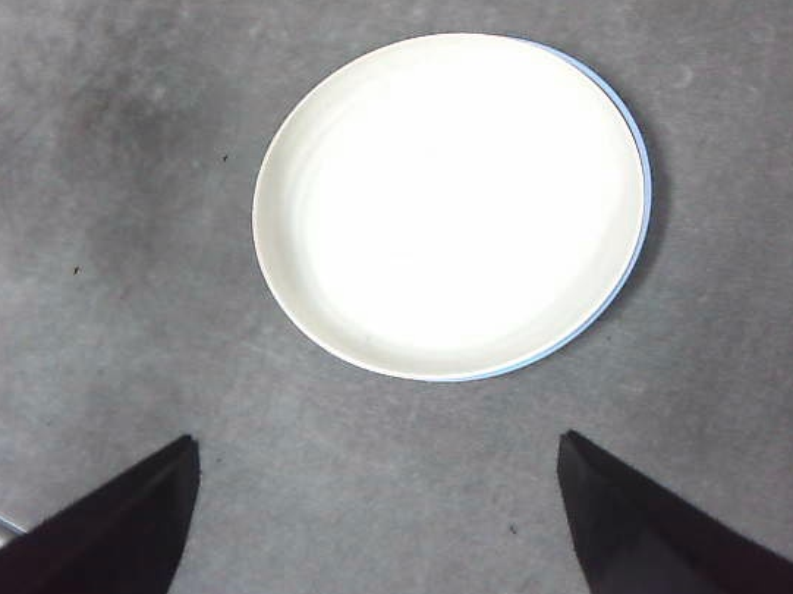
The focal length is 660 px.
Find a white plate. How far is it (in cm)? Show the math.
Location: (452, 200)
Endpoints: (254, 206), (648, 206)
Size in pixels = 648 - 254 = 394 px
Physical size ~ 21.7 cm
Depth = focal length * physical size / size in pixels = 660 * 21.7 / 394 = 36.4 cm
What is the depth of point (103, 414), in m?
0.395
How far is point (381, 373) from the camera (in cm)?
34.0
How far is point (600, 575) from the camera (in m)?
0.105
